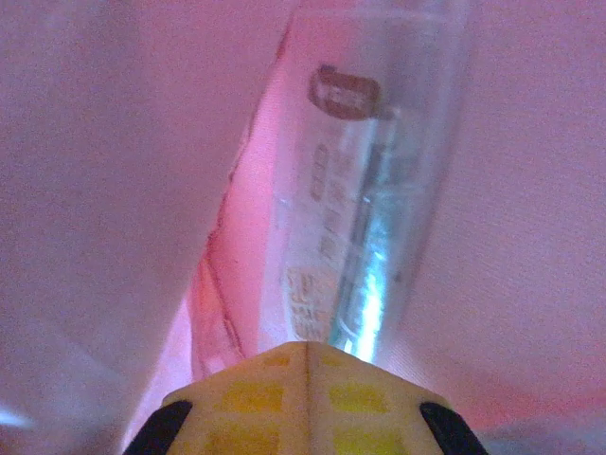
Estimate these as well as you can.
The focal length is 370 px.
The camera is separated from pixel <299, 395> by 6.6cm.
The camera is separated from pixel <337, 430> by 5.8cm.
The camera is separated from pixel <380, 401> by 6.9cm.
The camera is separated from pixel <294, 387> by 6.9cm.
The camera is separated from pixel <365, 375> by 7.3cm.
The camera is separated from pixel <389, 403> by 6.6cm.
